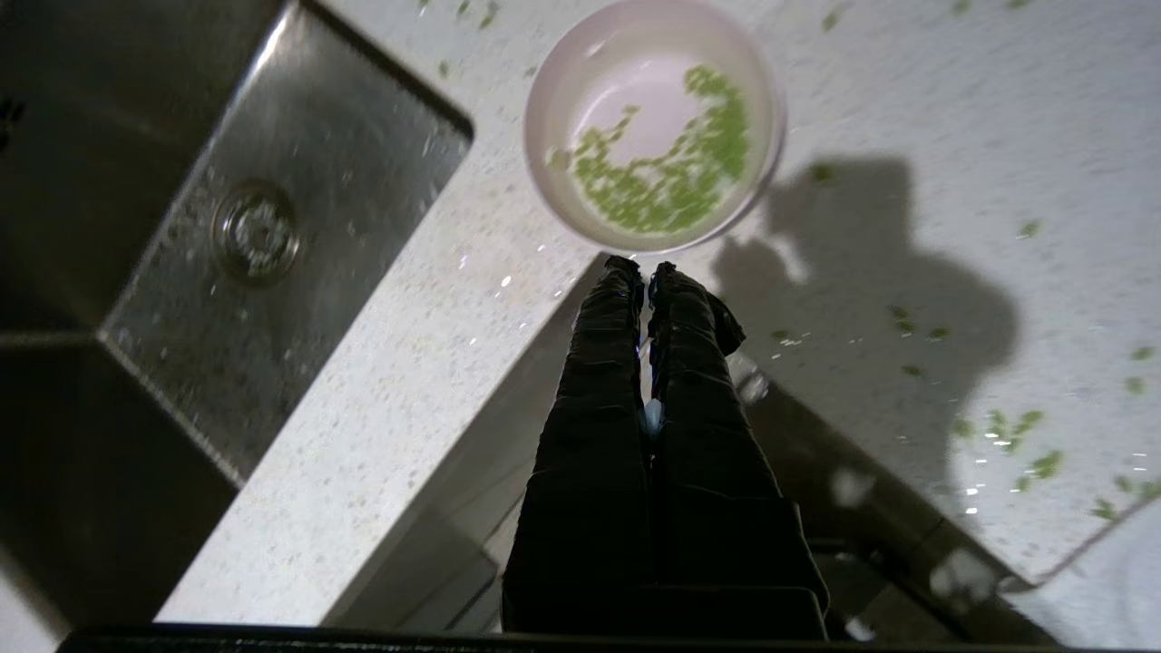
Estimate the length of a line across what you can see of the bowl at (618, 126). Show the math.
Real size ≈ 12.9 cm
Endpoints: (524, 126), (785, 126)
Apparent size = 785 - 524 = 261 px
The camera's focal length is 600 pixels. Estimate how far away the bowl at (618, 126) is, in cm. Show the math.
Distance from the camera = focal length * real size / apparent size = 600 * 12.9 / 261 = 29.7 cm
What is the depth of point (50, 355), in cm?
63.8
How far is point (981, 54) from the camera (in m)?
0.278
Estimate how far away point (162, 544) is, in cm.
58.2
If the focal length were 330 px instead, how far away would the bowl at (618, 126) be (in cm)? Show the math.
Distance from the camera = focal length * real size / apparent size = 330 * 12.9 / 261 = 16.3 cm
